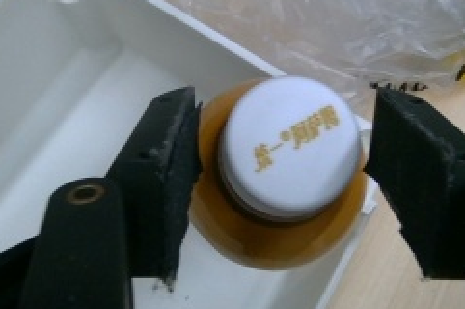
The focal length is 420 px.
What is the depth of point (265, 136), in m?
0.09
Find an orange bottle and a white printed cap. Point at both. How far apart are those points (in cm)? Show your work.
Orange bottle: pixel (278, 194), depth: about 8.2 cm
White printed cap: pixel (290, 138), depth: about 8.5 cm
Difference across the image: about 1.1 cm
Depth difference = 8.5 - 8.2 = 0.3 cm
Distance = sqrt(difference across the image^2 + depth difference^2) = sqrt(1.1^2 + 0.3^2) = 1.1 cm
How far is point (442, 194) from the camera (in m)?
0.07
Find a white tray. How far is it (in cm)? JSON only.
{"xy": [6, 122], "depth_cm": 24.0}
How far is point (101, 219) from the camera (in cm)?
6.1
